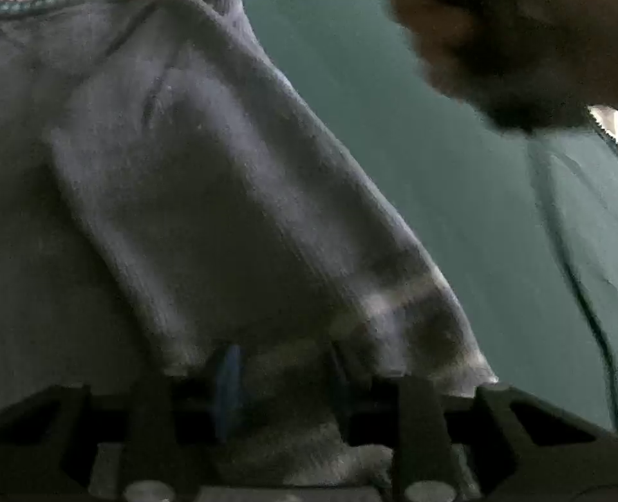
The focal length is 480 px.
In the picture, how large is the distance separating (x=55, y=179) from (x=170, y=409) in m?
0.142

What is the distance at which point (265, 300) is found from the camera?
6.60 inches

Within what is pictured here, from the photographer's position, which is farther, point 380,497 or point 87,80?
point 87,80

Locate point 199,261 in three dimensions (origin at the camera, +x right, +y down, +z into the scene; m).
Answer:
(-0.040, 0.004, 0.173)

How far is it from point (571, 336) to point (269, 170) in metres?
0.164

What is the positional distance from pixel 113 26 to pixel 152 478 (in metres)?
0.285

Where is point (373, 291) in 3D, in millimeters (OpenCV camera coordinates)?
(24, 15, 174)

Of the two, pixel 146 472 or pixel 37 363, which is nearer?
pixel 146 472

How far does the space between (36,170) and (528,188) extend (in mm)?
266

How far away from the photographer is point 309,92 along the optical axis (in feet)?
0.902

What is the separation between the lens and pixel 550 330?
207mm

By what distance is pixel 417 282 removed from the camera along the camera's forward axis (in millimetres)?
177

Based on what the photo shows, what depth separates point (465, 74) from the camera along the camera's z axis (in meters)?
0.172

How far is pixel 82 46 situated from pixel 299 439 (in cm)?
24.9

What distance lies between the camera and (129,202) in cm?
18.3

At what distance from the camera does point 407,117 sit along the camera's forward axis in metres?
0.281

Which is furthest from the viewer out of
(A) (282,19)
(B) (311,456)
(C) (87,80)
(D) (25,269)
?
(A) (282,19)

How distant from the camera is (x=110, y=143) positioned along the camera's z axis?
0.197m

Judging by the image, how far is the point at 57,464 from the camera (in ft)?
0.204

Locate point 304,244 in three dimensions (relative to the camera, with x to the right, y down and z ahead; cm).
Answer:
(-0.2, -0.3, 18.0)

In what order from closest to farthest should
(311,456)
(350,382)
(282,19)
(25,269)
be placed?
1. (350,382)
2. (311,456)
3. (25,269)
4. (282,19)

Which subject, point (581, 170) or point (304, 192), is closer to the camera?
point (304, 192)

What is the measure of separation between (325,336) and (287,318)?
0.047 feet
